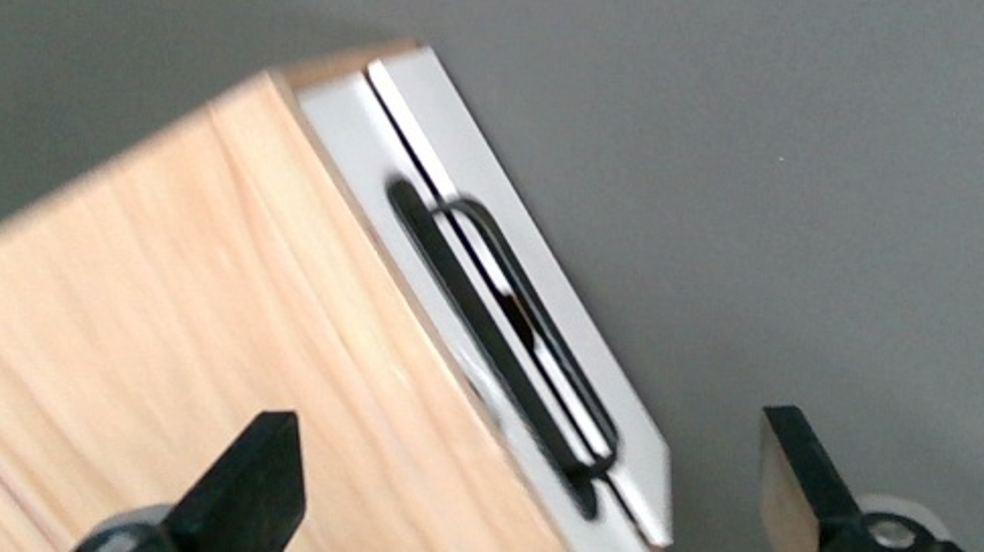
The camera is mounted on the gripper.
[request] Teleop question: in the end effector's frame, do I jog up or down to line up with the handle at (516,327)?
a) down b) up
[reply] a)
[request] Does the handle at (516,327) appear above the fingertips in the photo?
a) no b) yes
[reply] b)
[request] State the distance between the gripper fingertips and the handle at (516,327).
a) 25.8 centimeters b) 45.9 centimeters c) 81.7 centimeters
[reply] a)
